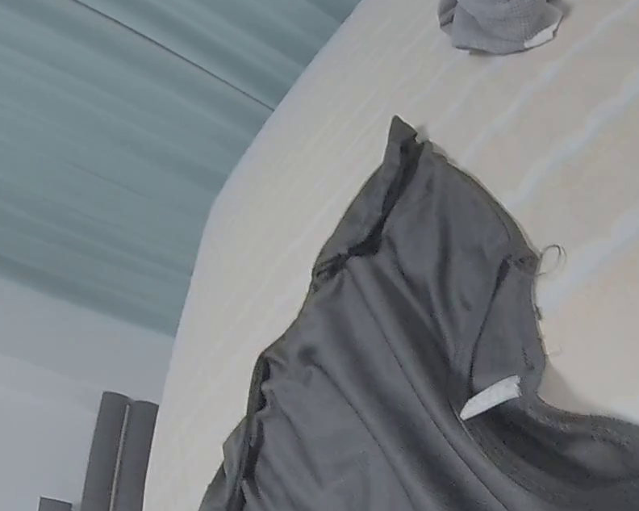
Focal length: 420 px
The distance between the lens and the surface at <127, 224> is 209.8 centimetres.
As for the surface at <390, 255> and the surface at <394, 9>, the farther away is the surface at <394, 9>.
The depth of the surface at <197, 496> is 55.0 centimetres.
